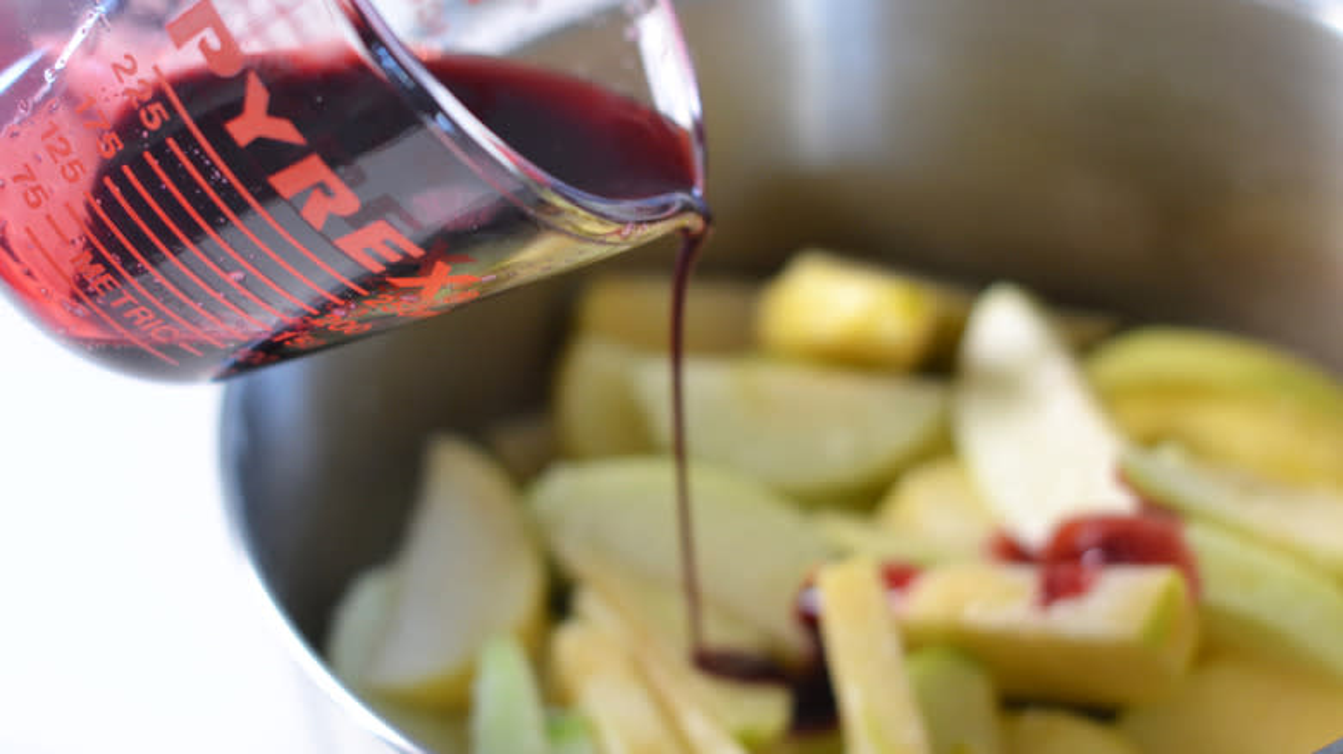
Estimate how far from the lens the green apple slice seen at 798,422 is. 38.6 cm
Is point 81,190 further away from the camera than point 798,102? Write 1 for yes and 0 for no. 0
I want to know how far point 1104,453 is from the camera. 36.5 cm
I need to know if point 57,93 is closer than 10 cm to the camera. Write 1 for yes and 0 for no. 0
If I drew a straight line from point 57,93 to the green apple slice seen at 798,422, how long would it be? 17.8 cm
